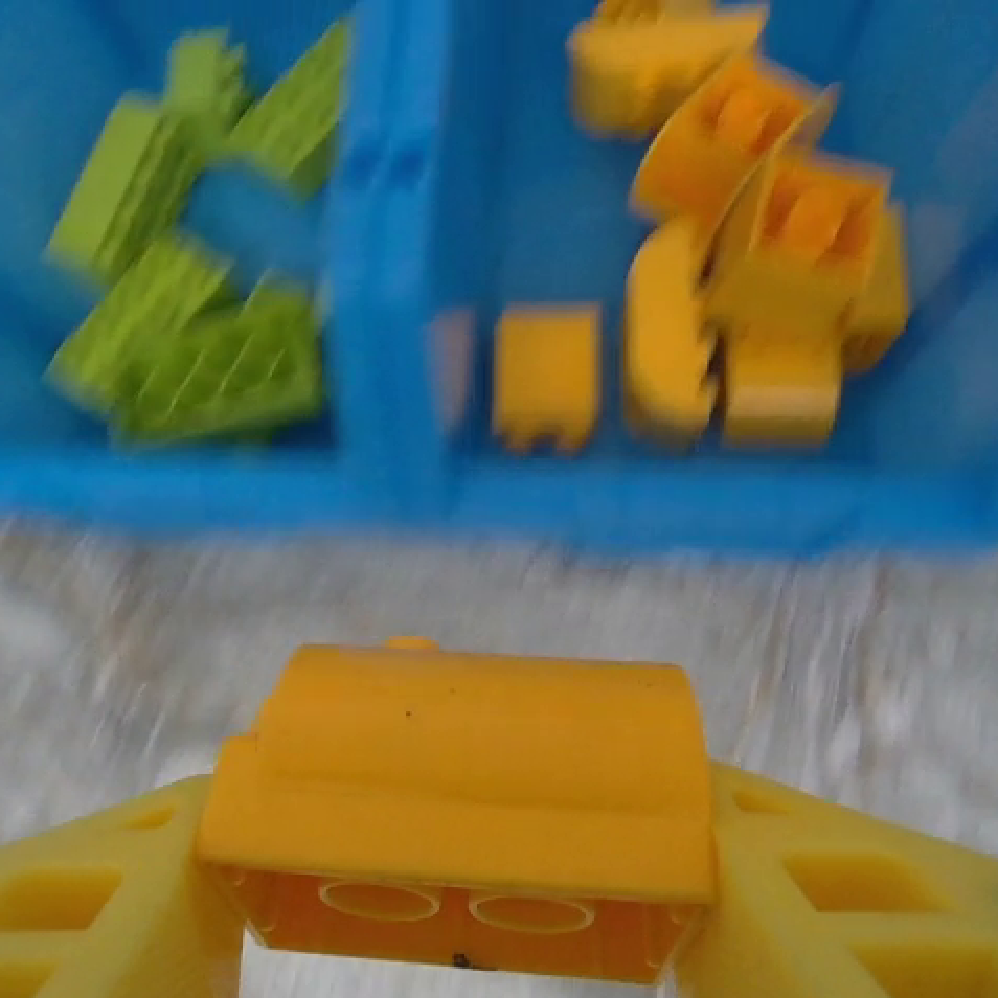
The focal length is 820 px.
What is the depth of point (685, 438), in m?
0.25
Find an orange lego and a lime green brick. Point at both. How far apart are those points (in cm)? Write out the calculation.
Orange lego: pixel (549, 346), depth ≈ 26.0 cm
Lime green brick: pixel (176, 281), depth ≈ 28.2 cm
Offset across the image ≈ 12.9 cm
Depth offset = 28.2 - 26.0 = 2.2 cm
Total distance = √(offset across the image² + depth offset²) = √(12.9² + 2.2²) = 13.1 cm
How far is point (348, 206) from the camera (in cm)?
17.6
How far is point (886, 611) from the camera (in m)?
0.24
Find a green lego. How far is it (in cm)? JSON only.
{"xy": [143, 166], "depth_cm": 28.9}
